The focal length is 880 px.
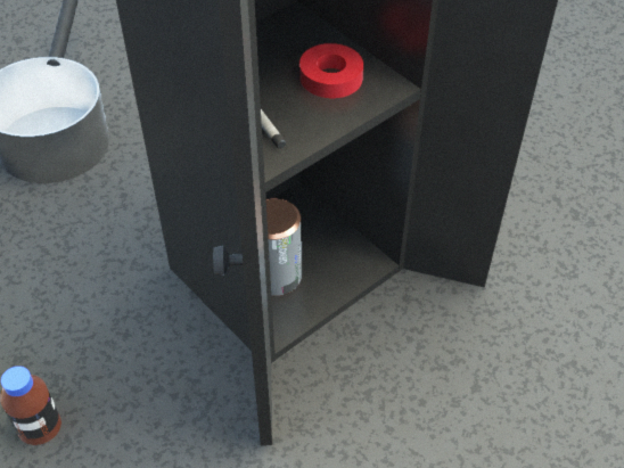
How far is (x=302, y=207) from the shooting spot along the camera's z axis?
125.6cm

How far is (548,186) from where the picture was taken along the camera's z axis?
4.282 ft

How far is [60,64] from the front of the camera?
1.345 m

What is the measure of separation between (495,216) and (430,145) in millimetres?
131

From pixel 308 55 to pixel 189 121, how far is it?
0.158m

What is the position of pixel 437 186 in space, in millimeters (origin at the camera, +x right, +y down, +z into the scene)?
(152, -58, 1063)

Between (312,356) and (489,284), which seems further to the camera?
(489,284)

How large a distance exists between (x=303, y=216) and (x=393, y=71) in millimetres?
327

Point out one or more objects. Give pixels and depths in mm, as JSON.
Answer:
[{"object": "pot", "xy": [46, 108], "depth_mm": 1404}, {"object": "bottle", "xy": [29, 407], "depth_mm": 974}]

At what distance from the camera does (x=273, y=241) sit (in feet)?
3.500

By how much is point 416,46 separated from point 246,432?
1.584ft

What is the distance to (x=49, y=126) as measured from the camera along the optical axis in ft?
4.517

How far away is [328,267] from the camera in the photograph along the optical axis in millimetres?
1186

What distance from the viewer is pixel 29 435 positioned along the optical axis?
101.2cm

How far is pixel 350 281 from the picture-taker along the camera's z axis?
1170 mm

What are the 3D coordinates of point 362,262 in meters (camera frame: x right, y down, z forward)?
(0.069, 0.038, 1.191)
